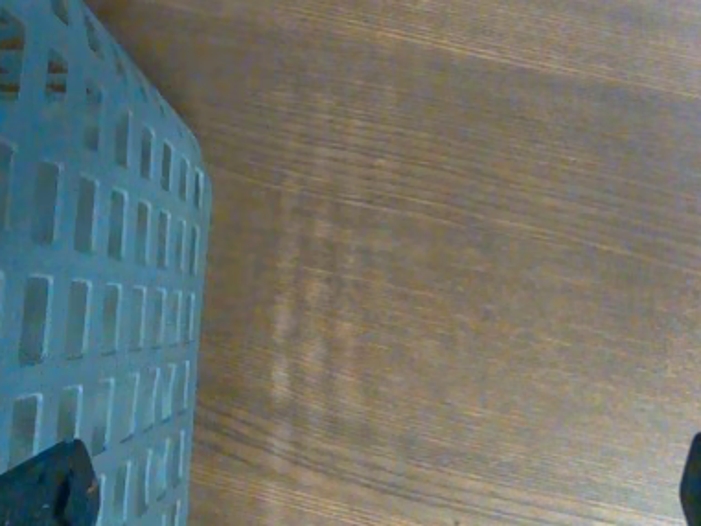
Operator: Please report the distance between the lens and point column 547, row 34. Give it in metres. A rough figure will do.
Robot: 0.36 metres
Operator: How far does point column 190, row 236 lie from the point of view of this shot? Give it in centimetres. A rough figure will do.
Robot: 35 centimetres
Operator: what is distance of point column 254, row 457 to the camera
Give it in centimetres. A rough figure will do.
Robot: 37 centimetres
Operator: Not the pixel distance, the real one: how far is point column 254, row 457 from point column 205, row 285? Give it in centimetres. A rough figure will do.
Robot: 11 centimetres
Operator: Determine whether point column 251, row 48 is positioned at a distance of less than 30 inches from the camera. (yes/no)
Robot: yes
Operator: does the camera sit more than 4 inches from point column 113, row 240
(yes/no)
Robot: yes
